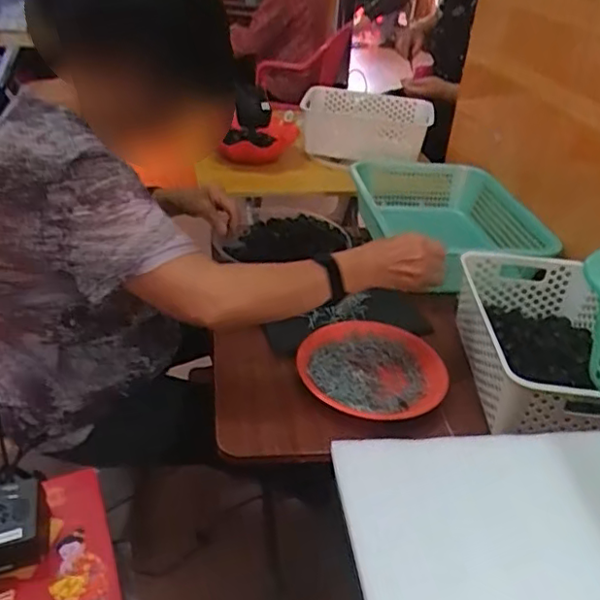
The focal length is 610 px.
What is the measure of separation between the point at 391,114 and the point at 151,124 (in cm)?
112.4

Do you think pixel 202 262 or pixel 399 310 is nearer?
pixel 202 262

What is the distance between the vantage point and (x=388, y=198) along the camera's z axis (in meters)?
1.32

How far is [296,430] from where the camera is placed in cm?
72.7

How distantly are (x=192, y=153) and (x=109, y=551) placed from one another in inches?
22.92

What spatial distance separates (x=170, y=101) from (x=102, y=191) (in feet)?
0.52

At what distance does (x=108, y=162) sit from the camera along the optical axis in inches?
26.74

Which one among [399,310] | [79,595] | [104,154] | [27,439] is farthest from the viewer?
[399,310]

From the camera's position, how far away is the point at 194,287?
2.168ft

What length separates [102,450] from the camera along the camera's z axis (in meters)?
0.88

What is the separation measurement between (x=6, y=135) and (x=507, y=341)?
66.0 cm

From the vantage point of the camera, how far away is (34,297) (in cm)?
76.3

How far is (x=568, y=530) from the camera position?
1.164 ft

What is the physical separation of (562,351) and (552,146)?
0.86 meters

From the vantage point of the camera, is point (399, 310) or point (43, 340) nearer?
point (43, 340)

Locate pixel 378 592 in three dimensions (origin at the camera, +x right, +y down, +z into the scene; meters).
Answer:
(0.042, 0.156, 0.325)

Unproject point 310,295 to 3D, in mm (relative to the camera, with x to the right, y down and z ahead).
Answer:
(12, -5, 726)

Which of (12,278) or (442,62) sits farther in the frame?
(442,62)

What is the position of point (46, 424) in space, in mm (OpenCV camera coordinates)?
(-350, 172, 841)

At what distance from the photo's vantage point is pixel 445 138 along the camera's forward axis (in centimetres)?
172.2

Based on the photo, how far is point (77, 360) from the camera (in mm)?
845

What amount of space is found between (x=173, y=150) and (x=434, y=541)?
0.71 m

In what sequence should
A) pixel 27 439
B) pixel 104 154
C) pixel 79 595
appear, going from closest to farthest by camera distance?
pixel 79 595
pixel 104 154
pixel 27 439
